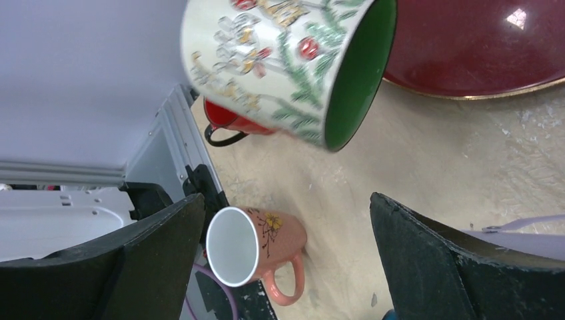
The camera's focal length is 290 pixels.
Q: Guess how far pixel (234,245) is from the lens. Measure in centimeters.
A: Close to 34.1 centimeters.
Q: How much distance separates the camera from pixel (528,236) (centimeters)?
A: That's 23.3 centimeters.
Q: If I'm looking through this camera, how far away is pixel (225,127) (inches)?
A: The depth is 14.1 inches.
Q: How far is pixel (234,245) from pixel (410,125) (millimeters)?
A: Roughly 238 millimeters.
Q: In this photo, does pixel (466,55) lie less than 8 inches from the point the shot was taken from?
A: no
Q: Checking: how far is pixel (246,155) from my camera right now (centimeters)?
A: 44.9 centimeters from the camera.
